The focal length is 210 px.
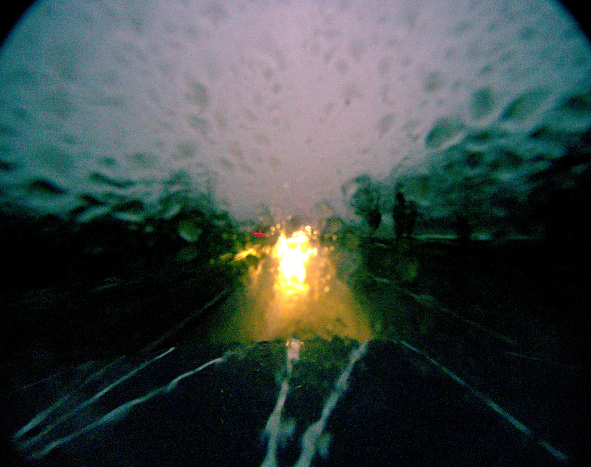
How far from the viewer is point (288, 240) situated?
21.9 m

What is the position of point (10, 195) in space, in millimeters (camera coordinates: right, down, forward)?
(-24045, -3377, 17414)

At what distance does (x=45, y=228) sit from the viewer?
24.3m

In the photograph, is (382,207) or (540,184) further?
(382,207)

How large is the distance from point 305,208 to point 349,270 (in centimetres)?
4789

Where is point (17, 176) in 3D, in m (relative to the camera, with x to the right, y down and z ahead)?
(-24.15, -5.08, 17.93)

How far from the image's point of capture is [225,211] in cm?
4432

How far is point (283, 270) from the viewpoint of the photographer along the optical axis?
926 cm

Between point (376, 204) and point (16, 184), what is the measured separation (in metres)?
47.9

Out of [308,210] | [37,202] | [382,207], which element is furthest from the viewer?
[308,210]

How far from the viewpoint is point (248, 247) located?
2961 centimetres

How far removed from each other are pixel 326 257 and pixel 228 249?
1509cm

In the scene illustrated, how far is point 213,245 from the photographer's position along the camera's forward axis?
23.7 m

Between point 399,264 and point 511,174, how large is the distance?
720 cm

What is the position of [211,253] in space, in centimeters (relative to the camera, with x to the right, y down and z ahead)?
(-912, 188, 2225)

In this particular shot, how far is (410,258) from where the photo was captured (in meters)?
11.3

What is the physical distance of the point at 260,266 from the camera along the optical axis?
11276 millimetres

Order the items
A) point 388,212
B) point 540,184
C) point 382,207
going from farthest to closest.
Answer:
point 382,207, point 388,212, point 540,184

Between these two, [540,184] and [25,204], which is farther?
[25,204]

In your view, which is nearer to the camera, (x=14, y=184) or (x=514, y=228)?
(x=14, y=184)

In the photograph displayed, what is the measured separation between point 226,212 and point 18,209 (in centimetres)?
3106

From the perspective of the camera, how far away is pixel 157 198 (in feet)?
102

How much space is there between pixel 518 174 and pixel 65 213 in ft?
137
